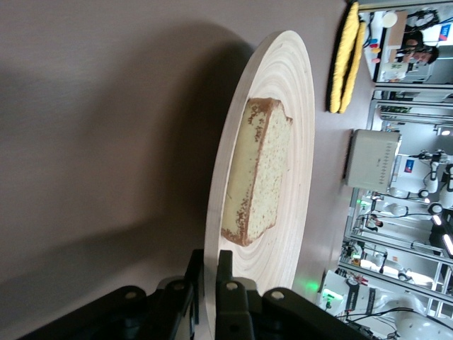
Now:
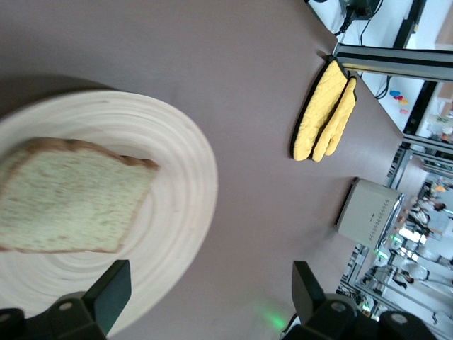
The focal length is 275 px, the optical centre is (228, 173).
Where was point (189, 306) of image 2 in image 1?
hidden
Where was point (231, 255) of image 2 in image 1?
hidden
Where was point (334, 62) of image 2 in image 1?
[355, 4]
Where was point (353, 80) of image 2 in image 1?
[363, 24]
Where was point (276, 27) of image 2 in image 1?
out of view
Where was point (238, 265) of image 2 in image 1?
hidden
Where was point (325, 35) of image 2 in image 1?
out of view
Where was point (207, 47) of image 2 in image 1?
out of view
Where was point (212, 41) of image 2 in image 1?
out of view
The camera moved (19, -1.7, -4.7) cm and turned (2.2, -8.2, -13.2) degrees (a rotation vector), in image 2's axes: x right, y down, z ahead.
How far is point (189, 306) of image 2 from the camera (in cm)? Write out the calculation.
In image 1: hidden, so can't triangulate
Estimated depth ≈ 53.8 cm
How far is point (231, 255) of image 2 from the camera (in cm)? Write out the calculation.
In image 1: hidden, so can't triangulate
Estimated depth ≈ 59.1 cm
